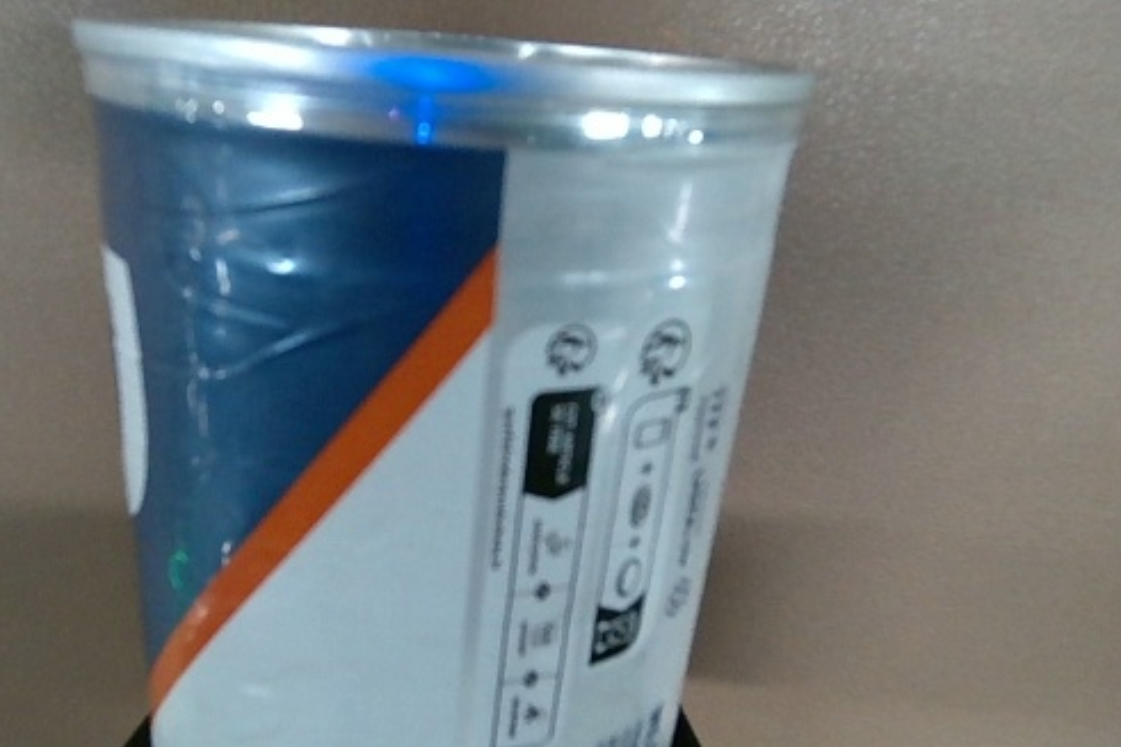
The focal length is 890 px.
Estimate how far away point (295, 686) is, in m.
0.10
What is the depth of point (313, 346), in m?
0.08
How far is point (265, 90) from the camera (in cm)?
7.7
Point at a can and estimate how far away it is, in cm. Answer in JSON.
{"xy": [439, 282], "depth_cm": 8.1}
